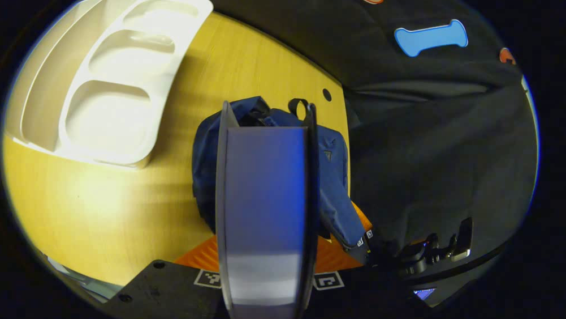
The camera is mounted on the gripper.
| true distance pixel <258, 276> to the book at <264, 212> | 1.4 inches |
| 3D distance between pixel <245, 224> and pixel <182, 170> | 9.4 inches |
| farther from viewpoint the book at <264, 212> vs pixel <182, 170> | Pixel <182, 170> |
| true distance pixel <271, 242> to pixel <135, 213> | 10.4 inches |
| pixel <258, 276> distance to camera | 2.5 inches |
